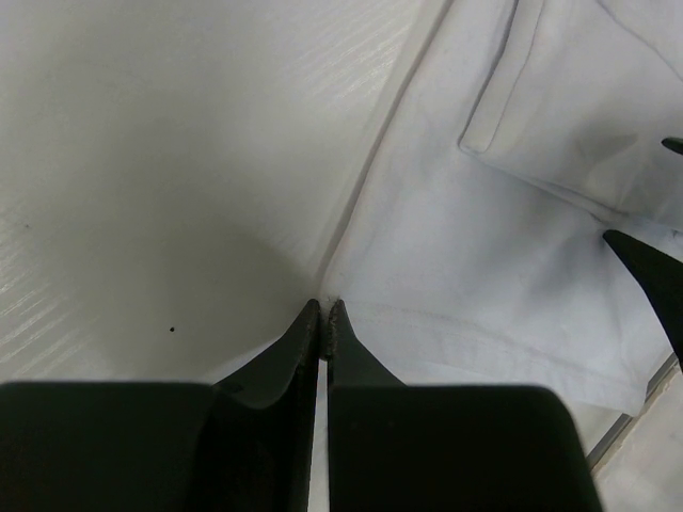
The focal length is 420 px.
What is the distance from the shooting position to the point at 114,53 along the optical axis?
0.10 metres

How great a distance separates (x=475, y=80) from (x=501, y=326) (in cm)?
11.5

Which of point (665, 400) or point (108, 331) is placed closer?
point (108, 331)

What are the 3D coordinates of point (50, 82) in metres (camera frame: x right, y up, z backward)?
(-0.066, 0.040, -0.094)

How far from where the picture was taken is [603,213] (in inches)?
8.24

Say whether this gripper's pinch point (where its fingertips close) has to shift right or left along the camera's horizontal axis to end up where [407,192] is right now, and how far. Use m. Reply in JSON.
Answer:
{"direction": "right", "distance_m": 0.030}

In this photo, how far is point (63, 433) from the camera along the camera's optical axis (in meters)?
0.03

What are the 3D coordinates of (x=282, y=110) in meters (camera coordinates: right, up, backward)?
(-0.017, 0.044, -0.122)

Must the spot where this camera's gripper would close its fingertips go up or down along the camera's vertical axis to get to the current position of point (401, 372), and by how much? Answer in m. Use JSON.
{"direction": "down", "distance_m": 0.032}

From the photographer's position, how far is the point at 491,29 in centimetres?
14.7

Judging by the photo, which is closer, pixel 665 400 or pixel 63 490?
pixel 63 490

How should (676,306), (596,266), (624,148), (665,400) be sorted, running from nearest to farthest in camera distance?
1. (676,306)
2. (624,148)
3. (596,266)
4. (665,400)

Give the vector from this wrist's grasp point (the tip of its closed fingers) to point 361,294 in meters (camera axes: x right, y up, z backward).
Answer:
(0.013, 0.004, -0.007)

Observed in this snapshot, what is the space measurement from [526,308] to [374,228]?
4.22 inches

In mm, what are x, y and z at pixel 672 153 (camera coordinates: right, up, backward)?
(168, 54, -210)

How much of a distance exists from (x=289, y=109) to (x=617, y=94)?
0.513ft

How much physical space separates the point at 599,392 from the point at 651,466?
21.7 centimetres

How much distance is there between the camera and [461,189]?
6.44 inches

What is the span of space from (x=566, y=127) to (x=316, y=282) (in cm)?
12.7

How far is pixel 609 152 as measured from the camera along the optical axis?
194mm

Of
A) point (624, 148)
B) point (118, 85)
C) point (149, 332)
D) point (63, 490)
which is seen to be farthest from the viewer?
point (624, 148)

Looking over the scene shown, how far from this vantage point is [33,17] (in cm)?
9.0

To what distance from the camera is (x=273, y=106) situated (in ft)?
0.40

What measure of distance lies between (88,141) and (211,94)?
0.108 ft

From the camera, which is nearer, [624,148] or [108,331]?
[108,331]

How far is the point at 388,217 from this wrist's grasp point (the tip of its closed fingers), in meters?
0.04

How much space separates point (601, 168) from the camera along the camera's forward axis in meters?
0.20
